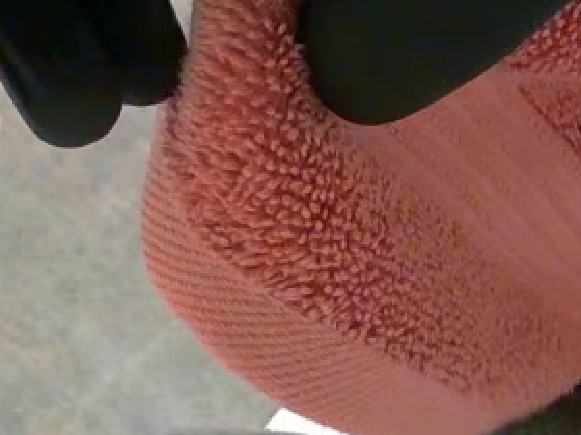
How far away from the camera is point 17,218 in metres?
0.651

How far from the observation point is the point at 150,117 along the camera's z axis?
0.659m

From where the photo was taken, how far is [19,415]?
0.680m

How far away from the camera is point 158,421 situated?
0.702 meters

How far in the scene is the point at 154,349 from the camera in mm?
691

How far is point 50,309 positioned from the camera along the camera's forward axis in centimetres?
66.9

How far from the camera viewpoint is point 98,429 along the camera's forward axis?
694 millimetres
